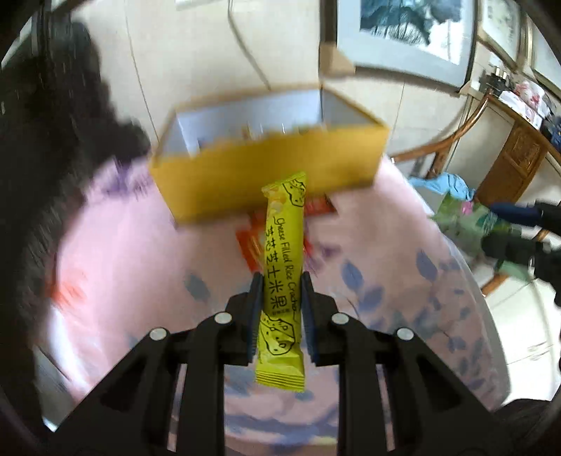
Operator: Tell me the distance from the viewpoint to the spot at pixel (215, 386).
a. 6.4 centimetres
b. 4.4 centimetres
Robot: b
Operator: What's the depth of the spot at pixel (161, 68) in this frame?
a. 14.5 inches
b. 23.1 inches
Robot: a
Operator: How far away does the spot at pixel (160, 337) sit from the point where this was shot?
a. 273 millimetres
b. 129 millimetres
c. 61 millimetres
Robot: c
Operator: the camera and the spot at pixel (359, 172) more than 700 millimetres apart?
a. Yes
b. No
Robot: b
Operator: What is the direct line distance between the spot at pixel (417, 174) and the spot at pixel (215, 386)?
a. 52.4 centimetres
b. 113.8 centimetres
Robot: b
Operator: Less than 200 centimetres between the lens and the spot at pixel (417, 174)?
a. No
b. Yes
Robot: b
